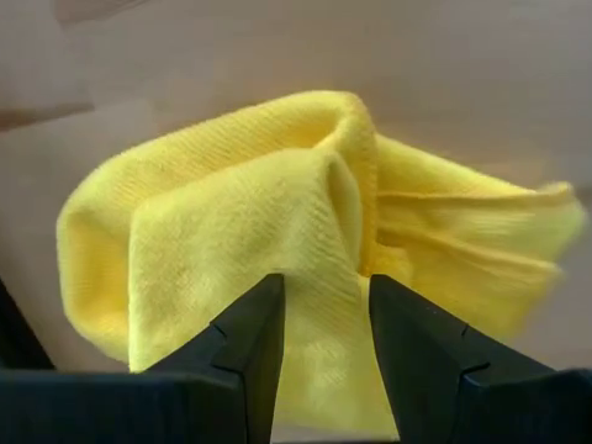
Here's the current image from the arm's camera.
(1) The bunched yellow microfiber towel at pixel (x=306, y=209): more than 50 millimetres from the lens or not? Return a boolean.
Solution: True
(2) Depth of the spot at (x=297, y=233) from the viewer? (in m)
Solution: 0.103 metres
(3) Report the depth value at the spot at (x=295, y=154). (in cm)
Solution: 10.5 centimetres
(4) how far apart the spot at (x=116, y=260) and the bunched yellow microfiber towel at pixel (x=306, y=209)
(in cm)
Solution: 8.4 centimetres
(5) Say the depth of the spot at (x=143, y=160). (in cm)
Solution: 13.1 centimetres
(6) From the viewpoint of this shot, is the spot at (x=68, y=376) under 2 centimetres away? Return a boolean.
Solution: False
